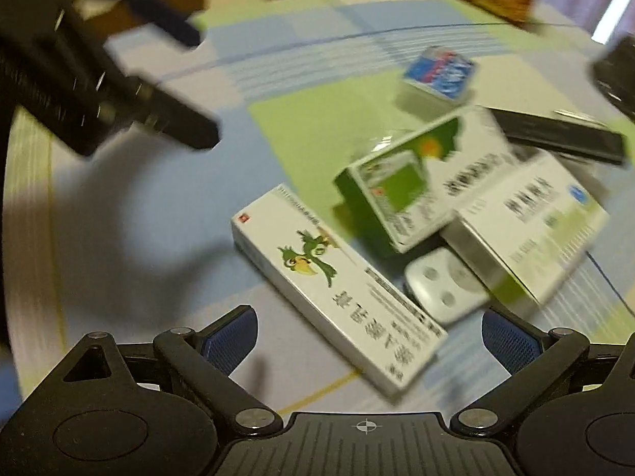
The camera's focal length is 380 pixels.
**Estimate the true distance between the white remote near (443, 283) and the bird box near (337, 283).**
Roughly 2.4 in

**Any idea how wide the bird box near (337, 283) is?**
Roughly 1.6 in

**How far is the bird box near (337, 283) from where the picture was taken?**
Roughly 7.1 in

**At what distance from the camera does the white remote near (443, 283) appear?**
Roughly 8.0 in

